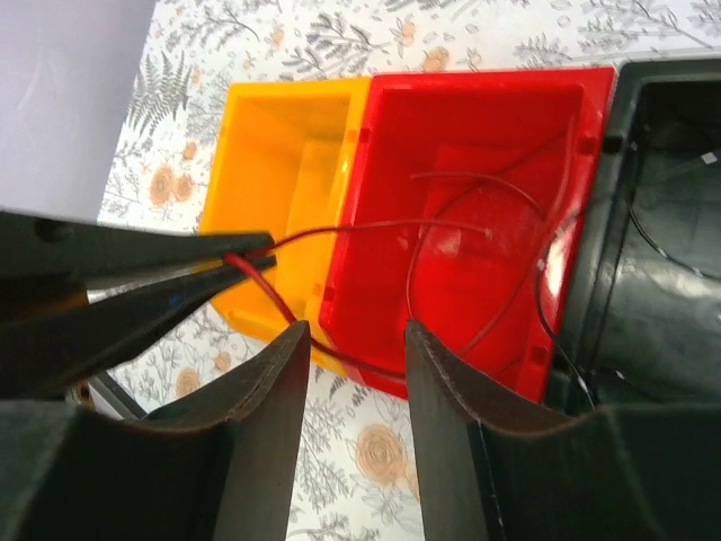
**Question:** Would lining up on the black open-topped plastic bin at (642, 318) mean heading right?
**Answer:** Yep.

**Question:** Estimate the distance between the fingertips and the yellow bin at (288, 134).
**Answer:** 23.9 cm.

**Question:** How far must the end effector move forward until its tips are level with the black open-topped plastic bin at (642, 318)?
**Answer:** 4.9 cm.

